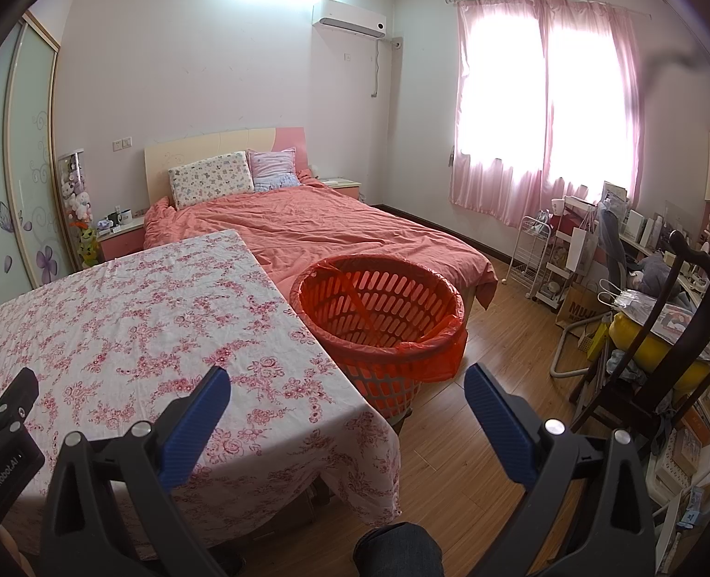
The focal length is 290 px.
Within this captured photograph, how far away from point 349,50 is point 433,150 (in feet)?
4.831

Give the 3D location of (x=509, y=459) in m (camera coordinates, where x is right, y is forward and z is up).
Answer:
(0.051, 0.071, -0.056)

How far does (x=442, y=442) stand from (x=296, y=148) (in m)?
2.584

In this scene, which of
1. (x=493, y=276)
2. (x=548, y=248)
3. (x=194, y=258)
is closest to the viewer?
(x=194, y=258)

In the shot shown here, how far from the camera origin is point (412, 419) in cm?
103.3

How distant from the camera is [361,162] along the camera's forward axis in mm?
3059

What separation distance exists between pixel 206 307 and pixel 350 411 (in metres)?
0.263

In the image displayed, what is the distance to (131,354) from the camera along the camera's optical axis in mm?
275

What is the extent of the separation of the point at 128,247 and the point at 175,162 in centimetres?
78.3

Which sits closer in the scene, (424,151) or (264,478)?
(264,478)

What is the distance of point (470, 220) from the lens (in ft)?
8.509

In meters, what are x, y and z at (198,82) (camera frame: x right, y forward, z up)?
(-1.306, 1.653, 1.757)

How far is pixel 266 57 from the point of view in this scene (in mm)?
1874

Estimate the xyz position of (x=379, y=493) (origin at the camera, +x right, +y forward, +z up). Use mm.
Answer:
(33, 291, -259)

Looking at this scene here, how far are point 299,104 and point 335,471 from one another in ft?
9.511

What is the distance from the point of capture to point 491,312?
1.703 meters

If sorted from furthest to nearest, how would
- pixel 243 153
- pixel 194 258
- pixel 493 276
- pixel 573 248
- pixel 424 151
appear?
pixel 424 151 > pixel 243 153 > pixel 573 248 > pixel 493 276 > pixel 194 258

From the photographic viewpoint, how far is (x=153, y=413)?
21.3 cm

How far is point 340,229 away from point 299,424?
4.257ft

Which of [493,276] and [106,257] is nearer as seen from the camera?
[493,276]

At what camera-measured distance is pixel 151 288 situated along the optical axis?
0.409 meters

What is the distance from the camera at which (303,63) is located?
2105mm

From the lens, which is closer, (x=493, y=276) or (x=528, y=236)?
(x=493, y=276)
